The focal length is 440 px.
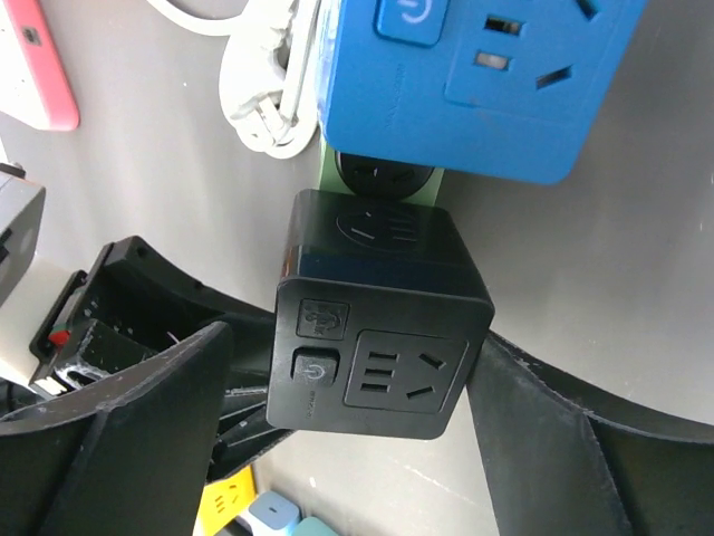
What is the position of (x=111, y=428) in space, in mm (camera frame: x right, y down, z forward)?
(-42, 27, 74)

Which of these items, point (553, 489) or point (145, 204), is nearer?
point (553, 489)

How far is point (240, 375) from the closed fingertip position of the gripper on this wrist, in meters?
0.071

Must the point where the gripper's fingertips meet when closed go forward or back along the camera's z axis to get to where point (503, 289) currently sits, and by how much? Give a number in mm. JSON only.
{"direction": "forward", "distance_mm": 35}

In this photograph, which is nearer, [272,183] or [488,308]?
[488,308]

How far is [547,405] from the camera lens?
0.277 feet

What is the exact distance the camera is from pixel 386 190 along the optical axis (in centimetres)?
14.6

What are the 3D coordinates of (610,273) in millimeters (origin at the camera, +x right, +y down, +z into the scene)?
(91, 0, 155)

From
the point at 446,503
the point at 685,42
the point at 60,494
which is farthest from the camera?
the point at 446,503

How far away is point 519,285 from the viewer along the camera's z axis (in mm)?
178

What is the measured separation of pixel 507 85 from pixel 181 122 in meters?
0.262

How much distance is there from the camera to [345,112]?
9.5cm

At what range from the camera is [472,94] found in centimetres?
9.3

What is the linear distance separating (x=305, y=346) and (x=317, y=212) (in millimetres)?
42

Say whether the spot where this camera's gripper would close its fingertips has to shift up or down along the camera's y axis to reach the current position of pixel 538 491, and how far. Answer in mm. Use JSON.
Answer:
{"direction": "down", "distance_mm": 25}

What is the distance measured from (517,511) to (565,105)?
91 millimetres

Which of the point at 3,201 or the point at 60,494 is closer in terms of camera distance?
the point at 60,494

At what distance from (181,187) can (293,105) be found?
0.511ft

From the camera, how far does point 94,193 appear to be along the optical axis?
1.404 ft

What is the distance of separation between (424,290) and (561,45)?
0.060 m

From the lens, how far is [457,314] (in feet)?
0.360

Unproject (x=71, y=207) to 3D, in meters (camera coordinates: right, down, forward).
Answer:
(-0.317, -0.072, 0.481)

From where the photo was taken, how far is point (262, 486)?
383 millimetres

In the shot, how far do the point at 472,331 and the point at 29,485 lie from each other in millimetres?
93

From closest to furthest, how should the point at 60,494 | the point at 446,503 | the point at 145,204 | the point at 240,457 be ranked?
the point at 60,494
the point at 240,457
the point at 446,503
the point at 145,204

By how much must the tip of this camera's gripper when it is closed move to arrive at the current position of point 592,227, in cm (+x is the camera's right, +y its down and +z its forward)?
(8.8, -3.6, 0.5)

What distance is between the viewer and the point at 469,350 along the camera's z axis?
117 mm
